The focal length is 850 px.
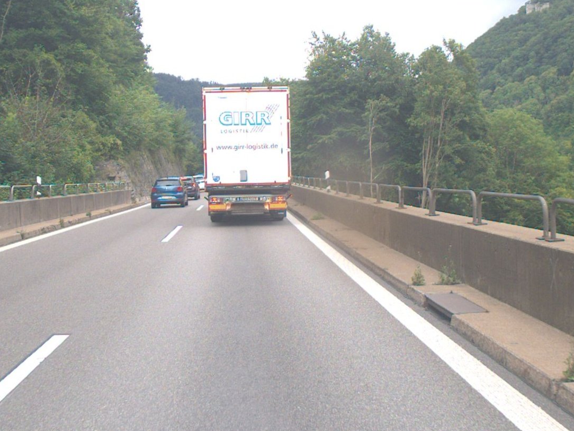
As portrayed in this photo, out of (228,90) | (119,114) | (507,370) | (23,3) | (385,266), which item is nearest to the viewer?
(507,370)

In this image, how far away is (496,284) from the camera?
31.9 feet

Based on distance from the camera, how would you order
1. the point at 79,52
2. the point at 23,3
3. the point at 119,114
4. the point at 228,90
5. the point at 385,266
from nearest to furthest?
the point at 385,266 < the point at 228,90 < the point at 23,3 < the point at 79,52 < the point at 119,114

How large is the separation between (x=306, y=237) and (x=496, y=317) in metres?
12.3

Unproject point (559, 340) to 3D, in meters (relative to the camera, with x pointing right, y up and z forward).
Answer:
(2.28, -0.99, 7.29)

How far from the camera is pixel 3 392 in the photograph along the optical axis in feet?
19.6

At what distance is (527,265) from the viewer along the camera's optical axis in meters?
8.72

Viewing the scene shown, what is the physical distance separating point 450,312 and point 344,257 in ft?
21.4

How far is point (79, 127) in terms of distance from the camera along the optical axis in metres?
51.8

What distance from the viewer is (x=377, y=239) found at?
1765cm

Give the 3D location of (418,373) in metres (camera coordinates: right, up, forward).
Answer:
(1.02, -1.16, 6.71)

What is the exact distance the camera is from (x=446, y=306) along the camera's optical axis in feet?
30.7

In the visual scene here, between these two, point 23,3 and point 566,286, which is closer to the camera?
point 566,286

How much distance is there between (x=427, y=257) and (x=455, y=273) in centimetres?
219

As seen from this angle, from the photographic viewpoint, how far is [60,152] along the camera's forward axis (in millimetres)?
47008

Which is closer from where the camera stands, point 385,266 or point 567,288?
point 567,288

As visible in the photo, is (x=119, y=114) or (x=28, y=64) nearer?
(x=28, y=64)

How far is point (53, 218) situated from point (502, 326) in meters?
22.0

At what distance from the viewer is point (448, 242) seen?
11822mm

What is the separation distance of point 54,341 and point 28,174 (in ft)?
108

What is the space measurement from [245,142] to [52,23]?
31.4 meters

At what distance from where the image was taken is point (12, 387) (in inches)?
242

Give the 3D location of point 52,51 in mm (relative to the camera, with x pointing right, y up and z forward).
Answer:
(-15103, 9996, 54014)
